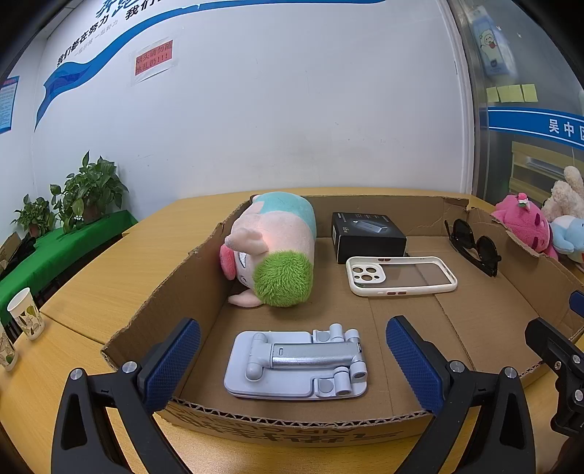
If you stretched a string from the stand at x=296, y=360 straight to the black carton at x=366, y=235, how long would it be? Around 19.9cm
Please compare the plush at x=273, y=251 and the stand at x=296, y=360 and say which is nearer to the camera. The stand
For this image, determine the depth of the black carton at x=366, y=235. Around 29.1cm
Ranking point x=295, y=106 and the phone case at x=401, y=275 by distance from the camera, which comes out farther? Point x=295, y=106
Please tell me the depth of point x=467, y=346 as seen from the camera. Around 15.6cm
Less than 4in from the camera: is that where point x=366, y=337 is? Nope
